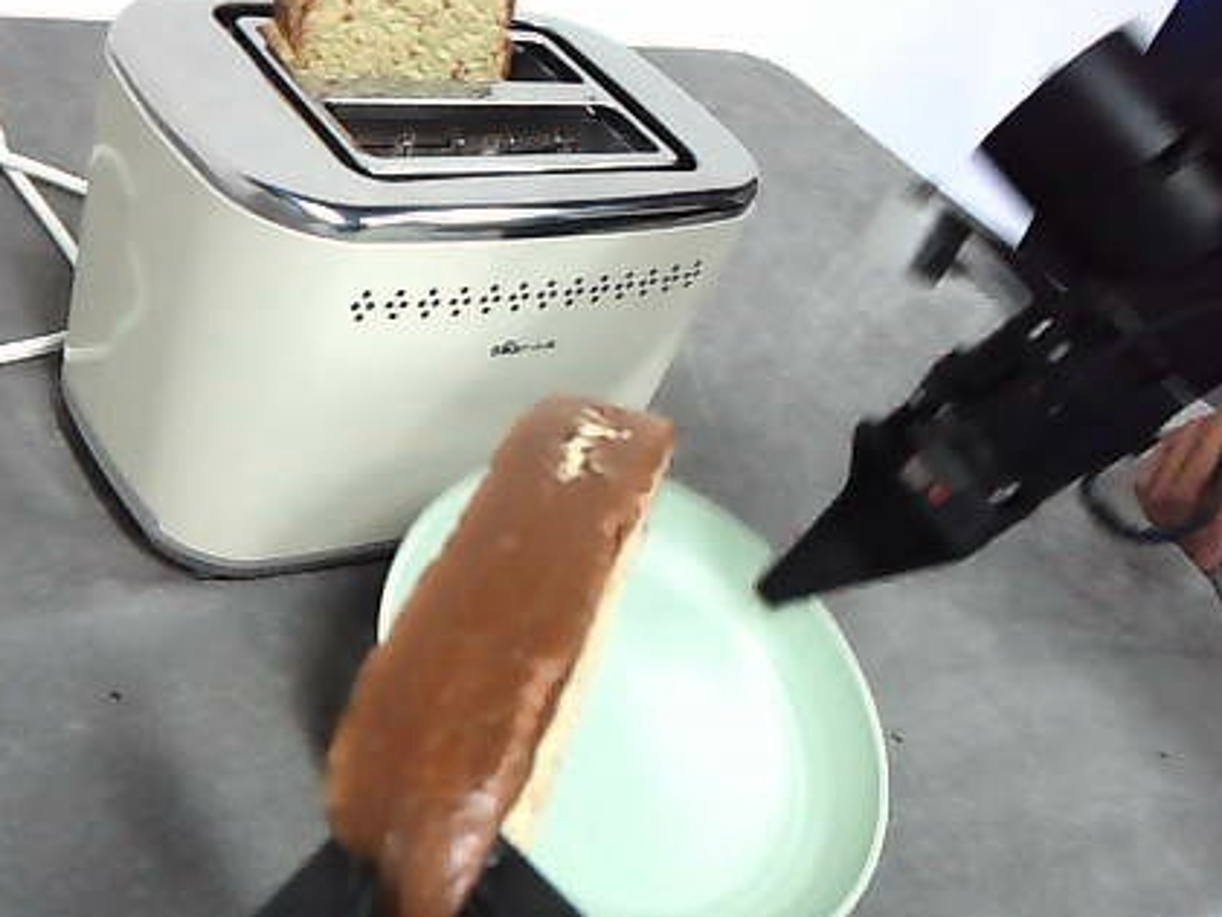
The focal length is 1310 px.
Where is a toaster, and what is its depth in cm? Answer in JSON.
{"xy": [341, 282], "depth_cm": 42.7}
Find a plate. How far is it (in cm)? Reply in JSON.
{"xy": [715, 822], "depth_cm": 49.6}
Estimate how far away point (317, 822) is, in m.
0.467
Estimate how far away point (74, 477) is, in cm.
55.5
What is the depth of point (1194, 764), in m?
0.648
